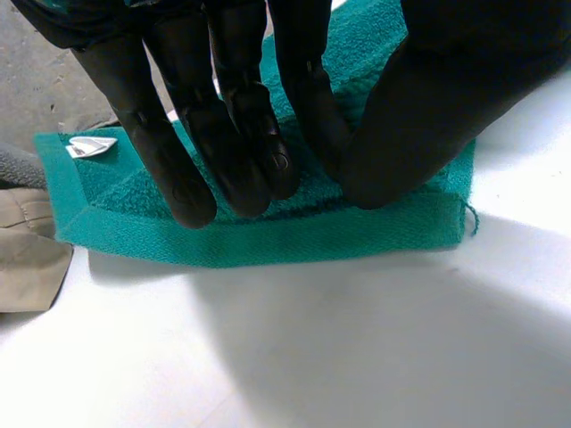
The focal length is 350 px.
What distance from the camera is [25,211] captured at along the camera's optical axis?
23.6cm

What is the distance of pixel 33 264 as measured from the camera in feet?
0.73

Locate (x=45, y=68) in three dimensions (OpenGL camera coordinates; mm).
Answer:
(-338, 209, -487)

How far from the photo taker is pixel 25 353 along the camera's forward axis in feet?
0.59

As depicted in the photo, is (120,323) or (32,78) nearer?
(120,323)

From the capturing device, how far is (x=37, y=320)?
20.1cm

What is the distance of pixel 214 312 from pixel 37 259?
0.16 meters

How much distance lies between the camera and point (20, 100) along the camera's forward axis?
1.583 feet

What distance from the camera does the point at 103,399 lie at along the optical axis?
0.13 meters

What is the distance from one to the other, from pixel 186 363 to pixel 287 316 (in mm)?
40

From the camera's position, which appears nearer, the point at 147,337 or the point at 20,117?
the point at 147,337

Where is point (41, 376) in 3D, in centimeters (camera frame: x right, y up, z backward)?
(-11.1, -7.3, -15.8)

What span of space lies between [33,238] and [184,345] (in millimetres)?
162

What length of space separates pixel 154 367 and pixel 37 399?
2.55 inches

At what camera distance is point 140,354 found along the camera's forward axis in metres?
0.14

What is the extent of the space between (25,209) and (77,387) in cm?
15.4

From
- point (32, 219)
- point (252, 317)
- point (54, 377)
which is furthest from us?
point (32, 219)

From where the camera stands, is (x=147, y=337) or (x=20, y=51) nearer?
(x=147, y=337)

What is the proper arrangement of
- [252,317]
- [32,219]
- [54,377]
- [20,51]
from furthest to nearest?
1. [20,51]
2. [32,219]
3. [54,377]
4. [252,317]

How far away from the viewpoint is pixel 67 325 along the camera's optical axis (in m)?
0.18

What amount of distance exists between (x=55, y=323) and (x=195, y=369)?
119 millimetres

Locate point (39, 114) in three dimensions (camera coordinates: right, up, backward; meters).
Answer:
(-0.353, 0.147, -0.497)

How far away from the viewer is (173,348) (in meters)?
0.13
